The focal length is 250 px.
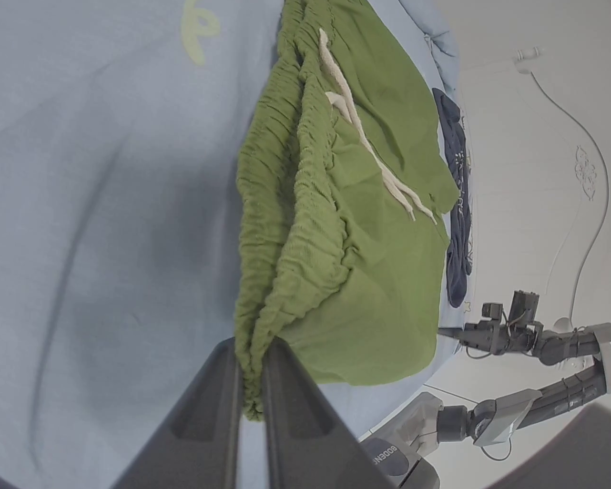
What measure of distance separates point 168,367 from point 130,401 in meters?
0.023

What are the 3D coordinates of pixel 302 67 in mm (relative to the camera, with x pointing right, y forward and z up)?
(2, 127, 104)

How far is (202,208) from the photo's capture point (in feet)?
0.348

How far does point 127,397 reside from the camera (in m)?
0.079

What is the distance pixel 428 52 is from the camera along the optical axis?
2.152 ft

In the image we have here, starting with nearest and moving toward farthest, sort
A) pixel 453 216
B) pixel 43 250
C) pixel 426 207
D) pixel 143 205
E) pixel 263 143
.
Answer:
1. pixel 43 250
2. pixel 143 205
3. pixel 263 143
4. pixel 426 207
5. pixel 453 216

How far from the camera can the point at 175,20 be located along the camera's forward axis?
0.272ft

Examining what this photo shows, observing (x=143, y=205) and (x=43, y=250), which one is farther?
(x=143, y=205)

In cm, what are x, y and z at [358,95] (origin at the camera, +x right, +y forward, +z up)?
(4.7, 17.8, 11.7)

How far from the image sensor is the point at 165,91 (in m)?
0.086

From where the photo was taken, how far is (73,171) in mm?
61

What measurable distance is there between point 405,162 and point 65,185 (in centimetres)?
29.3

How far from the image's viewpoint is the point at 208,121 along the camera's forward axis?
105mm

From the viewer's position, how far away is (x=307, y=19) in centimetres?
13.3

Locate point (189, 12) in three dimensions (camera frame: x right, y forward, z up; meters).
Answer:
(-0.056, 0.088, 0.125)

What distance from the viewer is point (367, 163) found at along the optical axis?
0.158 meters

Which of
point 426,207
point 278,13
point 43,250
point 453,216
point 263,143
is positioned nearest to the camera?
point 43,250

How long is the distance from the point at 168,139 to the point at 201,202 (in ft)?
0.107

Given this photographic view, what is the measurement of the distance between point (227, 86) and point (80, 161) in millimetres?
85

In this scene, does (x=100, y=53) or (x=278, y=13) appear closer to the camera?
(x=100, y=53)

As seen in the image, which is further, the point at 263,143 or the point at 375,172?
the point at 375,172

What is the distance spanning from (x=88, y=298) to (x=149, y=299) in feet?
0.081

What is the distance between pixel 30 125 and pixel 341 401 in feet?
0.936
